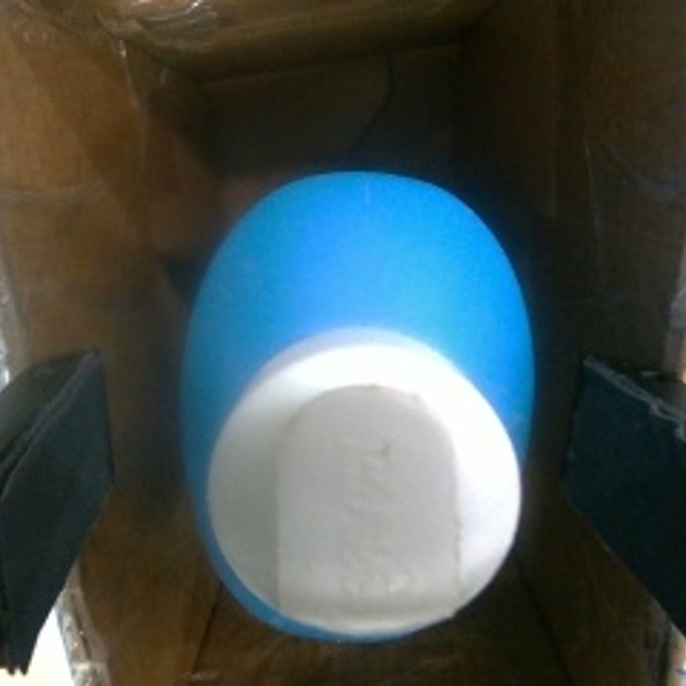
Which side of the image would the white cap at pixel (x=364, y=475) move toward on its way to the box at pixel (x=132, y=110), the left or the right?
Left.

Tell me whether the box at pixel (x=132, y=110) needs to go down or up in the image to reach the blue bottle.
Down.

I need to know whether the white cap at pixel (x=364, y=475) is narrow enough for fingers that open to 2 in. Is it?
Yes.

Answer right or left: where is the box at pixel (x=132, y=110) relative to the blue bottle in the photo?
Left.

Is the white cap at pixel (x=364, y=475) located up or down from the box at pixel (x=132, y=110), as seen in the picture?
Down.

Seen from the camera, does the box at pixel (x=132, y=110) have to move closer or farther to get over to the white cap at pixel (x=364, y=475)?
Closer.

